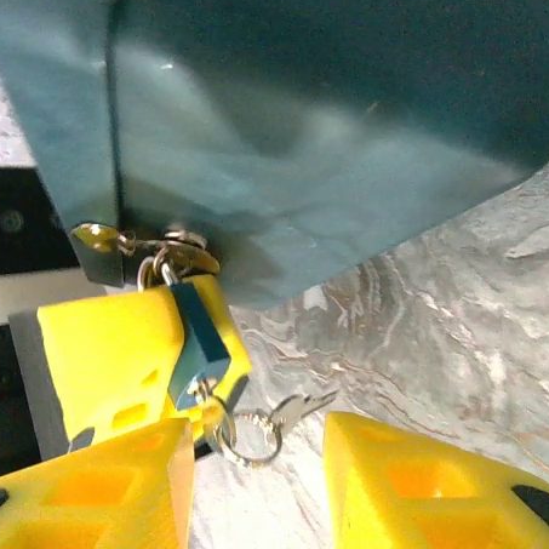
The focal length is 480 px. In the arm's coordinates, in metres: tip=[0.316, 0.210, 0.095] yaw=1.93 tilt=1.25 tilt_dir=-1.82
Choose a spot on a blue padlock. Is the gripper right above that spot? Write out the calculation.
Blue padlock: pixel (198, 335)
Going straight down, the gripper lands at: (544, 403)
Offset right in the picture: about -0.021 m
Offset up in the picture: about 0.020 m
Picture right, in the arm's axes = (cos(yaw), sin(yaw)) = (cos(1.93), sin(1.93)) = (-0.352, 0.936)
Picture up, in the arm's axes = (-sin(yaw), cos(yaw)) = (-0.936, -0.352)
Move = offset right * picture right + offset up * picture up = -0.021 * (-0.352, 0.936) + 0.020 * (-0.936, -0.352) = (-0.011, -0.027) m
Goal = tip + move = (0.316, 0.210) + (-0.011, -0.027) = (0.305, 0.183) m
Distance to move = sqrt((-0.011)^2 + (-0.027)^2) = 0.029 m
Lined up (within 0.02 m)? 0.029 >= 0.02, so no
